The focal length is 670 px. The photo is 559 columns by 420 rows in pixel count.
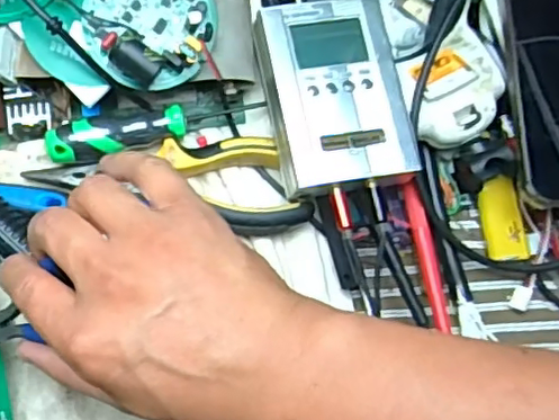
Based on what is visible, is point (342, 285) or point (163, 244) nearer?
point (163, 244)

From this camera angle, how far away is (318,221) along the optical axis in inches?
15.25

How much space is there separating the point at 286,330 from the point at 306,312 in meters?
0.01

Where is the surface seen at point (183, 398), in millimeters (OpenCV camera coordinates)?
(-37, 73, 253)

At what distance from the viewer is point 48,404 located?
33.9 cm

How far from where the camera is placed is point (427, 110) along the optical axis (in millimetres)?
395

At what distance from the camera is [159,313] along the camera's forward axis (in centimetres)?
24.8

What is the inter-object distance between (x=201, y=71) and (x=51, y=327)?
0.17 m

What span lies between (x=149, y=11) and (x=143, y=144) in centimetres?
7.1

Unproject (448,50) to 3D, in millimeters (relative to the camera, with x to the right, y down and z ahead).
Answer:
(90, -88, 408)

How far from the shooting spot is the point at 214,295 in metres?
0.26

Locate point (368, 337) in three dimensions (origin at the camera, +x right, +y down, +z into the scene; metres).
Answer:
(0.033, 0.050, 0.271)

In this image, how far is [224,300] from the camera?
261mm

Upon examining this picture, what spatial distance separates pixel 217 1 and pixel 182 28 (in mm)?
25

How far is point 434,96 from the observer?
1.290ft

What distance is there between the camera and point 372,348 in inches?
10.57

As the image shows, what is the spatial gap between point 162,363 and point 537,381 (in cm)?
13.7

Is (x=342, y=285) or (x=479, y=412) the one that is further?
(x=342, y=285)

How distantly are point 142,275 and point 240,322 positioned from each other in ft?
0.14

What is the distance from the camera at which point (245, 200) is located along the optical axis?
0.39m
